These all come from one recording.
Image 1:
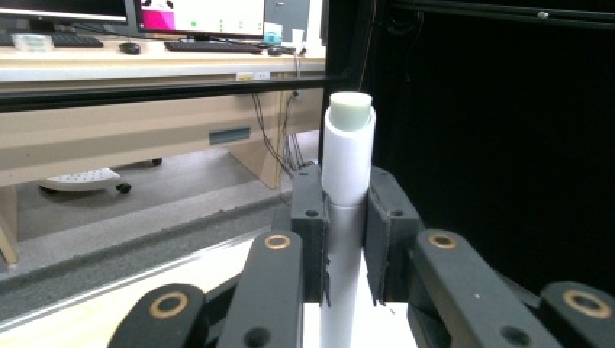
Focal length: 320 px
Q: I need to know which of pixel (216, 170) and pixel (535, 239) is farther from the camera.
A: Pixel (216, 170) sits farther back.
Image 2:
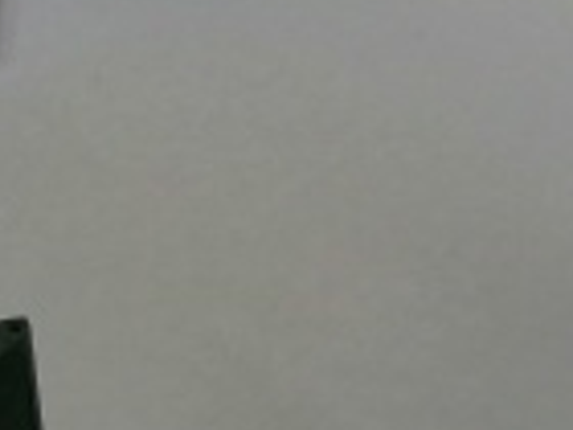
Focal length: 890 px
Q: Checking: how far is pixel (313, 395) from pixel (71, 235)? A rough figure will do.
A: 7cm
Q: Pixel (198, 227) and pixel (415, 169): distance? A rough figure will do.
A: 5cm or so.
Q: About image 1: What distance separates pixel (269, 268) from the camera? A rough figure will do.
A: Pixel (269, 268) sits about 6cm away.
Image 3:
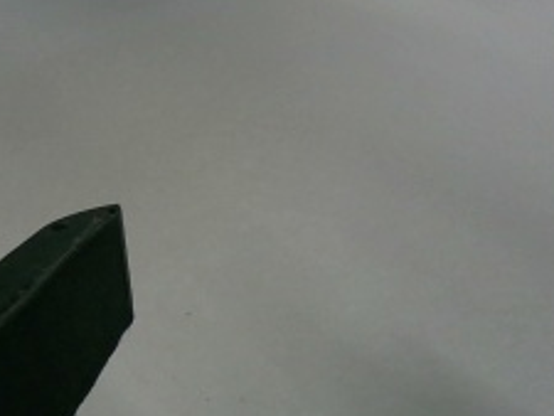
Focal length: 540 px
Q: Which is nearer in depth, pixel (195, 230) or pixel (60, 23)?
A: Pixel (195, 230), it seems.
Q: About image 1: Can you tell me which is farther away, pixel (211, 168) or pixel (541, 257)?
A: Pixel (211, 168), I'd say.
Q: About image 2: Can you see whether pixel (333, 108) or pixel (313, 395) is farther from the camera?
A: My answer is pixel (333, 108).
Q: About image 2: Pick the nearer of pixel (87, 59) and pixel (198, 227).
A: That would be pixel (198, 227).
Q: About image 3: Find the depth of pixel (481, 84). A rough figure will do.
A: 21cm, roughly.
